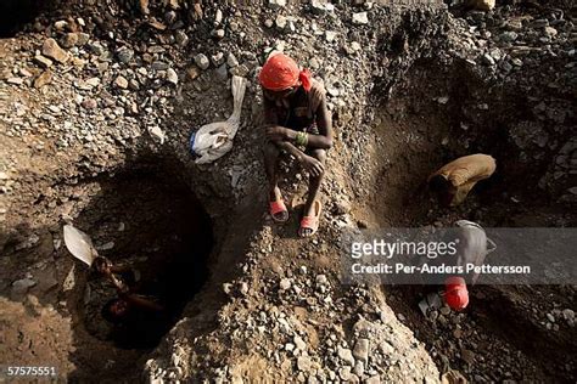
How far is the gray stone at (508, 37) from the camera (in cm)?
430.5
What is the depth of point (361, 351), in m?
2.967
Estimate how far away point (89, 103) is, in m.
3.803
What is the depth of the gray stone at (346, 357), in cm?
295.7
